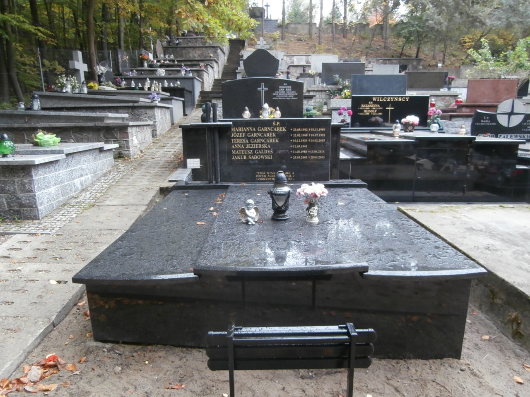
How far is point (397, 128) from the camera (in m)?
5.41
